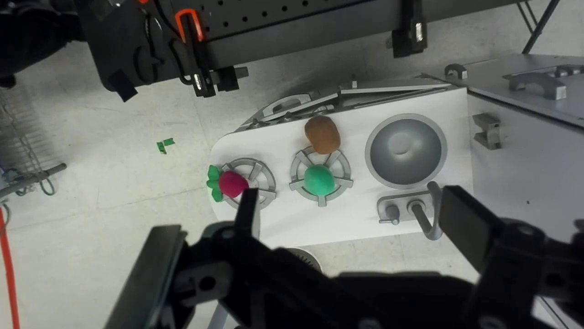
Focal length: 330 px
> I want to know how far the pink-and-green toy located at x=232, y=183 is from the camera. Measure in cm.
72.3 cm
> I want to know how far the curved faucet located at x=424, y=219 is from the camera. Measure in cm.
63.6 cm
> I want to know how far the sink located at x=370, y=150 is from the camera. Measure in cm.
69.3 cm
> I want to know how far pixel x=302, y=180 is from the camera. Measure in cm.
71.2 cm
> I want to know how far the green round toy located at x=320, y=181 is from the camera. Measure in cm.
65.3 cm
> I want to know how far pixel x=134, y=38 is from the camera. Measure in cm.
46.5 cm
